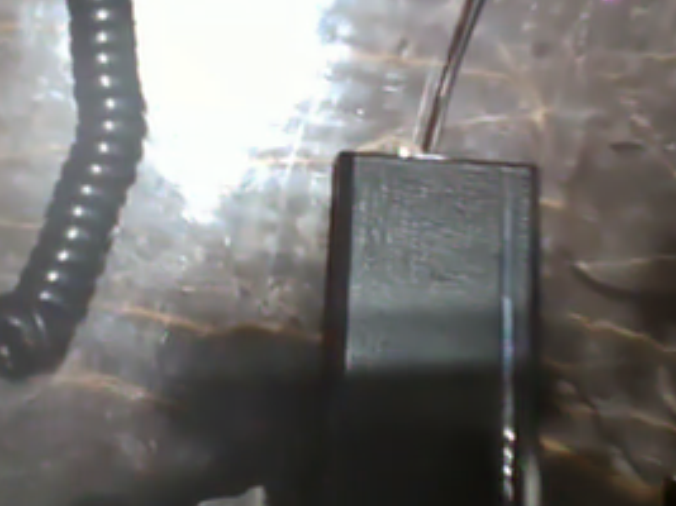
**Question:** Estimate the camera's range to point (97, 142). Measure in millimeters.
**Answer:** 250 mm

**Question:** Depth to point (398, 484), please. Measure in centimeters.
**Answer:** 24.1 cm

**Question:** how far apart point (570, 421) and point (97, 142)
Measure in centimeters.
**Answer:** 12.9 cm

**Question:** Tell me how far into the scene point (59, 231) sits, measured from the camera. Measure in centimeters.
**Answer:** 24.8 cm

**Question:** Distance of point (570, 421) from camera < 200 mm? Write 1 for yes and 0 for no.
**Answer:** 0

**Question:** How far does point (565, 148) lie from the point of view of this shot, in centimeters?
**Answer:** 27.5 cm

